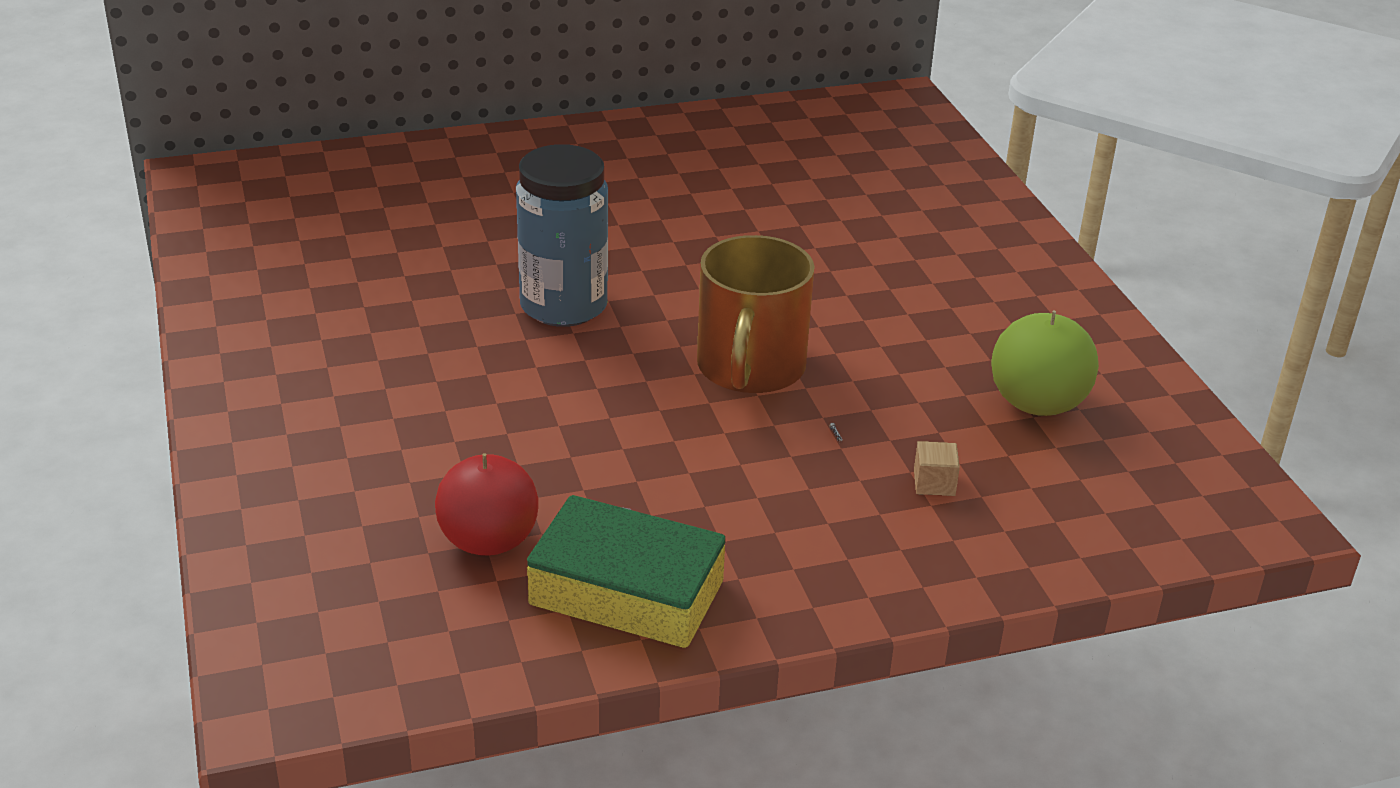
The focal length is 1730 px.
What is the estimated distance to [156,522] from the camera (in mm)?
2070

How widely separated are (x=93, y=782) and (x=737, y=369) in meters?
0.952

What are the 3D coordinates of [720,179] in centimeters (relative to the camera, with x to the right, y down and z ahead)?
(1.7, -18.2, 147.1)

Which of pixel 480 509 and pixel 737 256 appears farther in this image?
pixel 737 256

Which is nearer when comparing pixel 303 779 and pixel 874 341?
pixel 303 779

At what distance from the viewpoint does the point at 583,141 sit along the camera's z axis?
1518 mm

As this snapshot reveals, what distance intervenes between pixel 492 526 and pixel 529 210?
0.280 metres

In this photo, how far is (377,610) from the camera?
3.384 ft

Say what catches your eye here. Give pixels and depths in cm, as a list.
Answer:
- mug (751, 323): 117.2 cm
- cube (936, 468): 112.2 cm

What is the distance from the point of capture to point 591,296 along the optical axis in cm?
126.9

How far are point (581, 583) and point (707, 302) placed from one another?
0.877ft

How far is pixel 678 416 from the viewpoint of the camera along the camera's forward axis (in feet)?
3.928

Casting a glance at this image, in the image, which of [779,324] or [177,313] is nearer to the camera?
[779,324]

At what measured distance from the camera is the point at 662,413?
1.199 metres

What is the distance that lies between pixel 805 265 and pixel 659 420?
0.499 feet

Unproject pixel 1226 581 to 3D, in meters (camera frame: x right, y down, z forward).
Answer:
(0.328, 0.117, 1.080)

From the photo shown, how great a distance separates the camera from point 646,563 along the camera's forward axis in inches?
40.06

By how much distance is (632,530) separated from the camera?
3.416 ft
